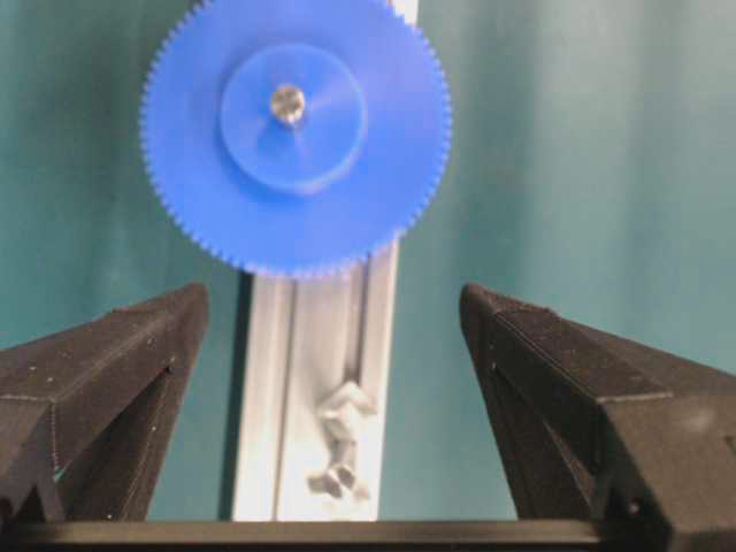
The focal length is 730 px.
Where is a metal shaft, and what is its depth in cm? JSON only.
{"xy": [289, 105], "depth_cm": 27.0}
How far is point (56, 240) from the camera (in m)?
0.350
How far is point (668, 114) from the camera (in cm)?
34.7
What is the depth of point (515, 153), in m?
0.348
